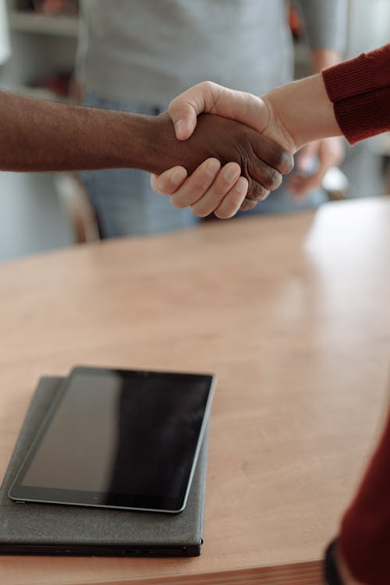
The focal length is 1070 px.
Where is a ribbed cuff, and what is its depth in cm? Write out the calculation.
Pixel: (349, 78)
Opposite edges: (326, 87), (373, 69)
Span in the image = √((373 − 326)² + (87 − 69)²) = 50 px
Actual span ≈ 5.7 cm
Distance = focal length × actual span / span in the image = 1070 × 5.7 / 50 = 122.0 cm
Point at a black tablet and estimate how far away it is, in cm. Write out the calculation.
Pixel: (119, 441)
Opposite edges: (10, 488), (210, 404)
Span in the image = √((210 − 10)² + (488 − 404)²) = 217 px
Actual span ≈ 21.3 cm
Distance = focal length × actual span / span in the image = 1070 × 21.3 / 217 = 105.0 cm
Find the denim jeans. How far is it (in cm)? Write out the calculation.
Pixel: (148, 207)
Opposite edges: (83, 181), (319, 204)
Span in the image = √((319 − 83)² + (204 − 181)²) = 237 px
Actual span ≈ 38.0 cm
Distance = focal length × actual span / span in the image = 1070 × 38.0 / 237 = 171.6 cm
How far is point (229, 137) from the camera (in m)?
1.301
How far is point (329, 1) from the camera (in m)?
1.712
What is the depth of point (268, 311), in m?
1.315
